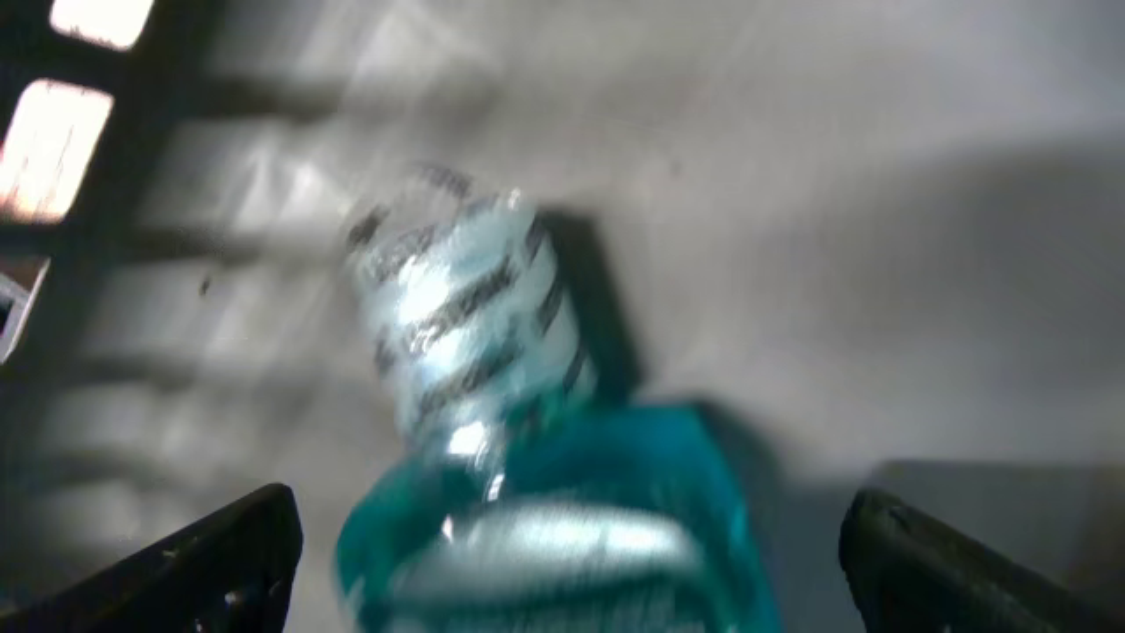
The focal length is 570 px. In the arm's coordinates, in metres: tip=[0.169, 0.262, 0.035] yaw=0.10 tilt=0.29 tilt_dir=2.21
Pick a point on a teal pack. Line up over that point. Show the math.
Teal pack: at (677, 526)
Going straight down, the gripper lands at: (560, 519)
Error right in the picture ≈ 0.019 m
Error up in the picture ≈ 0.007 m
Picture right, in the arm's axes = (cos(yaw), sin(yaw)) = (cos(0.10), sin(0.10)) = (0.995, 0.100)
Picture up, in the arm's axes = (-sin(yaw), cos(yaw)) = (-0.100, 0.995)
Move = error right × picture right + error up × picture up = 0.019 × (0.995, 0.100) + 0.007 × (-0.100, 0.995) = (0.018, 0.009) m
Goal = tip + move = (0.169, 0.262) + (0.018, 0.009) = (0.187, 0.271) m
Distance to move = √(0.018² + 0.009²) = 0.02012 m
Lined up before moving (within 0.02 m)? 0.02012 ≥ 0.02, so no
